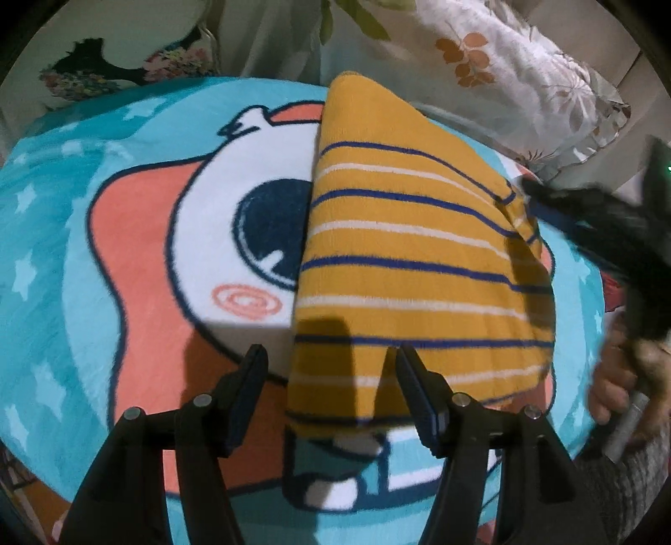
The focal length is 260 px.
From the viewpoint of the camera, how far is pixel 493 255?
15.6 cm

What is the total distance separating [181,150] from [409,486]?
0.35m

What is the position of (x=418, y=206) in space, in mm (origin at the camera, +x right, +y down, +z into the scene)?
(53, -46, 148)

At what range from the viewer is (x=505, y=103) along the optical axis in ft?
0.70

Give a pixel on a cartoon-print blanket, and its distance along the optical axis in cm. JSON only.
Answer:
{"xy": [139, 251], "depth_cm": 15.4}

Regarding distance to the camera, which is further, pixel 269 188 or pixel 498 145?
pixel 498 145

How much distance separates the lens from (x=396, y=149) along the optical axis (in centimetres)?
16.0

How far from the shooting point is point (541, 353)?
0.15 metres

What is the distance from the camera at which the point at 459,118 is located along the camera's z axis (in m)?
0.26

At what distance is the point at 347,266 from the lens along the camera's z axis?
0.13 metres

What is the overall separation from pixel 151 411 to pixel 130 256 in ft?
0.38

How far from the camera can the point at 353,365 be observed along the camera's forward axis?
0.12 metres

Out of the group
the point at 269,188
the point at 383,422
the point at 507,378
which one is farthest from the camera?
the point at 269,188

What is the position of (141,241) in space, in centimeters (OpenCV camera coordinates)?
(-14.6, -3.0, 15.7)

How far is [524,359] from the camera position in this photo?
0.15 meters

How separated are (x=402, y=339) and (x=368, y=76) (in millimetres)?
299

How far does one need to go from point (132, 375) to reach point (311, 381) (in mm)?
129

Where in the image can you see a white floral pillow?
(524, 79)

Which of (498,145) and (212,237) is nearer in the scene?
(212,237)
